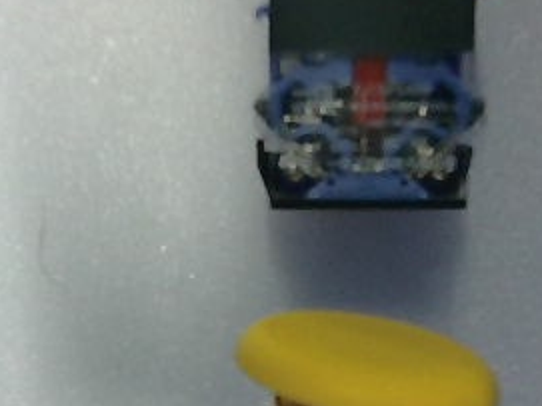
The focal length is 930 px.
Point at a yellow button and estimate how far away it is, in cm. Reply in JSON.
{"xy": [349, 365], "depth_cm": 14.0}
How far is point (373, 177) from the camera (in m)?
0.15
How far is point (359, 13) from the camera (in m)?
0.15
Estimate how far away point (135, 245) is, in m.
0.19
